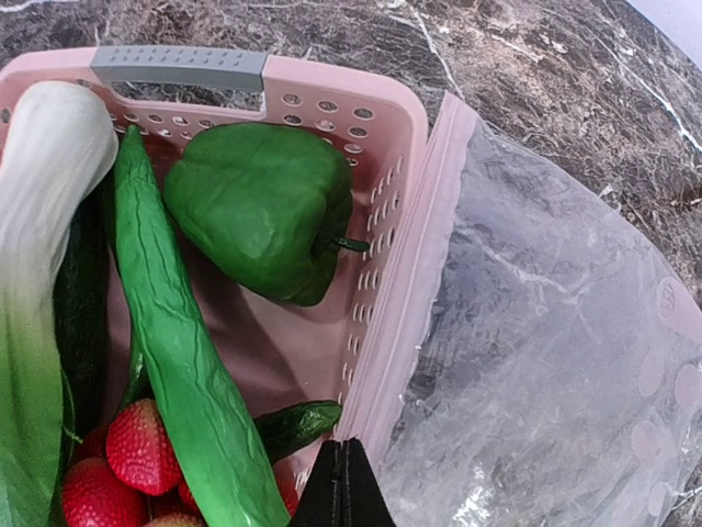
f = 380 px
the grey handle @ (165, 65) along-axis offset from the fingertips = 0.084 m.
depth reading for the green pepper @ (257, 192) = 0.136 m.
Vertical direction from the gripper axis to the green pepper @ (257, 192) in wrist view = Up.
the grey handle @ (165, 65) left/right from fingers = 0.071 m left.
L/R of the green pepper @ (257, 192) w.r.t. gripper = Left.
